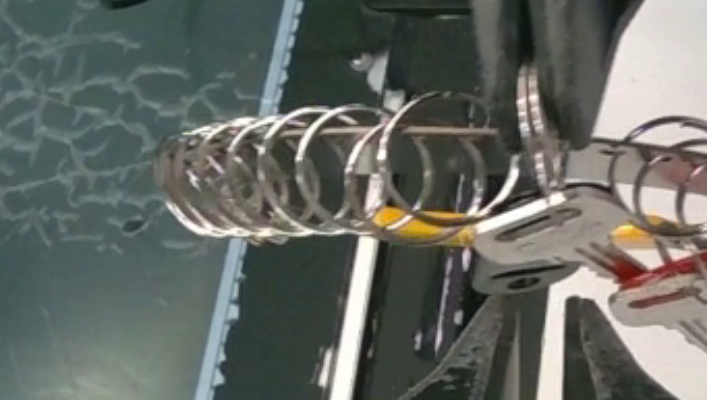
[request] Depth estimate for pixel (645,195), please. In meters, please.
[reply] In camera coordinates, pixel (645,195) has a depth of 0.140 meters.
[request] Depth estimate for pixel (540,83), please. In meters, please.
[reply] In camera coordinates, pixel (540,83) has a depth of 0.126 meters.
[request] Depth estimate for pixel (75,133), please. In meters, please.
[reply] In camera coordinates, pixel (75,133) has a depth of 0.547 meters.
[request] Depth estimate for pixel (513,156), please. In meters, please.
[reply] In camera coordinates, pixel (513,156) has a depth of 0.132 meters.
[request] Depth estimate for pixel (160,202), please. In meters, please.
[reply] In camera coordinates, pixel (160,202) has a depth of 0.508 meters.
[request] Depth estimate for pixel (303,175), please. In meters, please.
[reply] In camera coordinates, pixel (303,175) has a depth of 0.148 meters.
